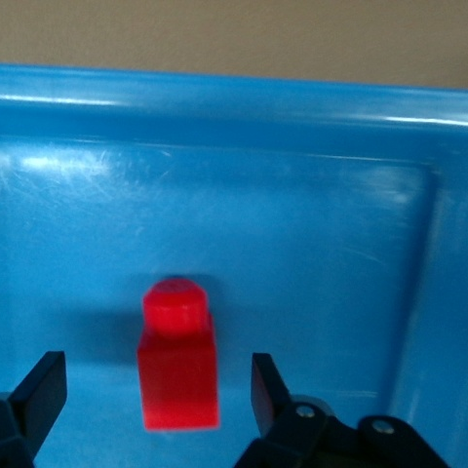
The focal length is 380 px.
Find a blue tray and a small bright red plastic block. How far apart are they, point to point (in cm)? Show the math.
Blue tray: at (36, 194), depth ~ 16.3 cm
Small bright red plastic block: at (176, 361), depth ~ 14.7 cm
Gap across the image ~ 9.1 cm
Depth gap = 16.3 - 14.7 = 1.6 cm
Distance = sqrt(gap across the image**2 + depth gap**2) = sqrt(9.1**2 + 1.6**2) = 9.2 cm
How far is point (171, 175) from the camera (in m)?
0.160
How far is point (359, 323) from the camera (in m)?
0.174
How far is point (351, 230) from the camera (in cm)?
16.4
